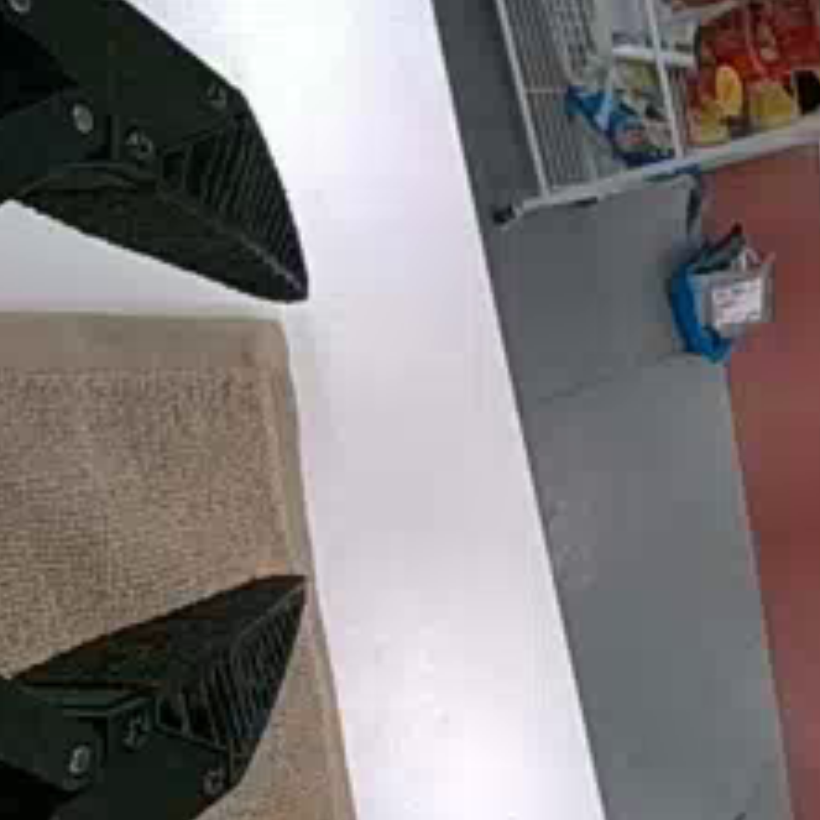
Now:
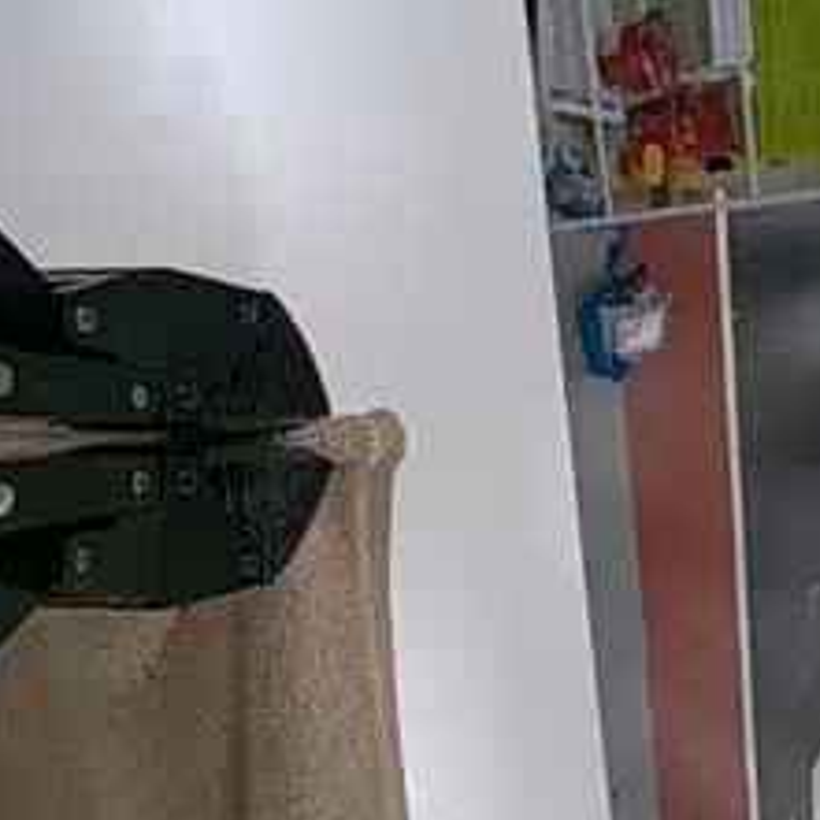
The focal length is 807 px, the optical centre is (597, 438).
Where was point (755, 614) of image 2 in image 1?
out of view
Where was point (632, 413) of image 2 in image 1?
[737, 395]
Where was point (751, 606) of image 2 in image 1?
out of view
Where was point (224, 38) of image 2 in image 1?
out of view
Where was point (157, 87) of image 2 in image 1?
out of view
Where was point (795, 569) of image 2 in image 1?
out of view
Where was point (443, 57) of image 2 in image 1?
out of view
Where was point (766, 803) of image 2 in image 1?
out of view
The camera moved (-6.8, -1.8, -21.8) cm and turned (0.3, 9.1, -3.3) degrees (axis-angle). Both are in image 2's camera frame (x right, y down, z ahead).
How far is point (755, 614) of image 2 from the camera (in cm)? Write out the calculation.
Match in image 1: out of view, so can't triangulate
Depth ~ 351.3 cm
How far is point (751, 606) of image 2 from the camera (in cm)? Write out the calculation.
Match in image 1: out of view, so can't triangulate
Depth ~ 347.8 cm
